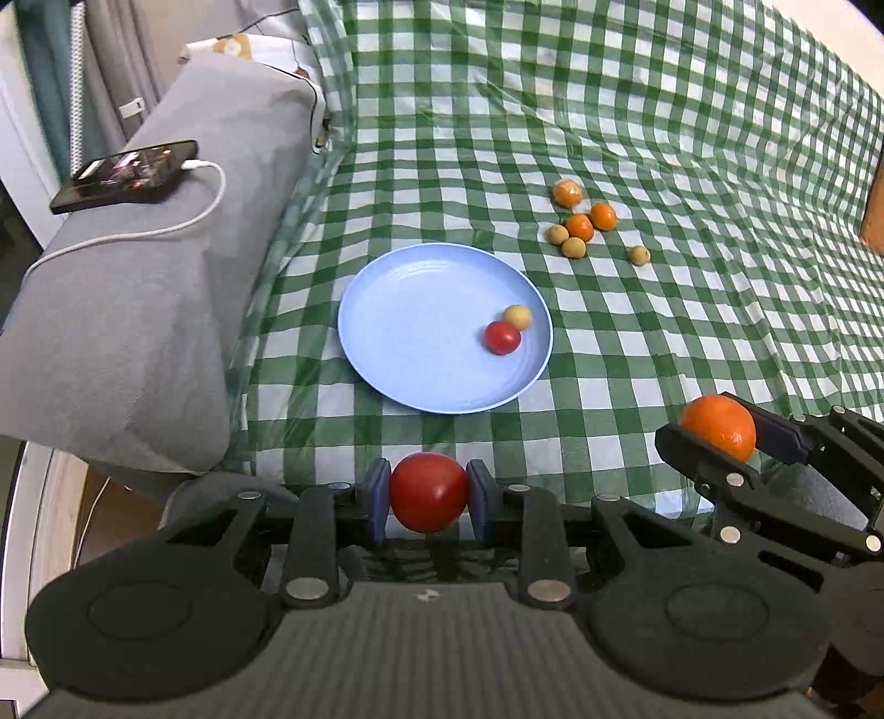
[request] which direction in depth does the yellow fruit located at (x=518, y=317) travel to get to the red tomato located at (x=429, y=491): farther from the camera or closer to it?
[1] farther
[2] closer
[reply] [2]
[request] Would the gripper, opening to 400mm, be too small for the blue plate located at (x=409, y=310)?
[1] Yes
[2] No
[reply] [2]
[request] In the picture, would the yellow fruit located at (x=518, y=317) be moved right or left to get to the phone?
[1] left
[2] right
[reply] [1]
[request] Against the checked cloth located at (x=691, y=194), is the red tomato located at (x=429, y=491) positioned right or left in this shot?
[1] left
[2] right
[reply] [1]
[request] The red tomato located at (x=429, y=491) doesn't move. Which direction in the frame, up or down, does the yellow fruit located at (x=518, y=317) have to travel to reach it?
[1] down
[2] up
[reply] [1]
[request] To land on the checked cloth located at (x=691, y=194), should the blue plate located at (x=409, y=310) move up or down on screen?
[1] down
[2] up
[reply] [2]
